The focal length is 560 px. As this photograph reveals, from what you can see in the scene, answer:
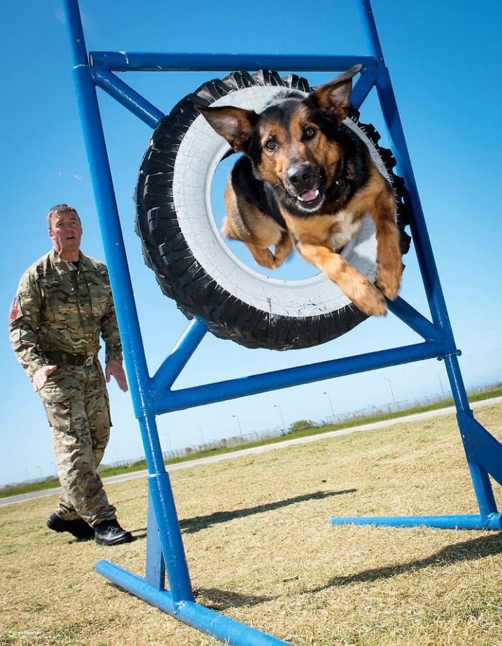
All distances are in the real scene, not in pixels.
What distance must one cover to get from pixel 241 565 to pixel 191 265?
144 cm

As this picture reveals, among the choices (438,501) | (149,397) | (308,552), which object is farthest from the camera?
(438,501)

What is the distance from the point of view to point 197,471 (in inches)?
323

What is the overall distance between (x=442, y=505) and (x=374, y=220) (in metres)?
1.60

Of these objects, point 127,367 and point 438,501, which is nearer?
point 127,367

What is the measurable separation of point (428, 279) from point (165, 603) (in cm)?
184

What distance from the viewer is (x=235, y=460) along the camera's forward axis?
8.78 meters

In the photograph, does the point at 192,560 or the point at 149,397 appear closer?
the point at 149,397

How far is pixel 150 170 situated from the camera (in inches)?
84.8

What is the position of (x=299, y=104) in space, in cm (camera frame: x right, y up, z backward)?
(19, 87, -223)

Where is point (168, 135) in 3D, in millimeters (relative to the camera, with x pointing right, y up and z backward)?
(-327, 743, -2207)

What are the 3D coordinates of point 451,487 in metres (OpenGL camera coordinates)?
(1.22, -1.00, -3.40)

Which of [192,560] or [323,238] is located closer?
[323,238]

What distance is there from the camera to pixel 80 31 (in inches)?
91.5

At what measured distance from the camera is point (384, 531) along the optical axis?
267 centimetres

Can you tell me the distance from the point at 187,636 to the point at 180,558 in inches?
11.1

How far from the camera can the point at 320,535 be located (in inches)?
113

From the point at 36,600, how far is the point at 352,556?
153cm

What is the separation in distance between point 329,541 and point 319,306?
121 centimetres

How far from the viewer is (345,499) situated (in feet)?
12.4

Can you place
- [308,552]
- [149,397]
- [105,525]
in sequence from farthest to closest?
1. [105,525]
2. [308,552]
3. [149,397]

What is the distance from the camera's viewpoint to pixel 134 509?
5473 mm

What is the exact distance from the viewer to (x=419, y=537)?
2.43m
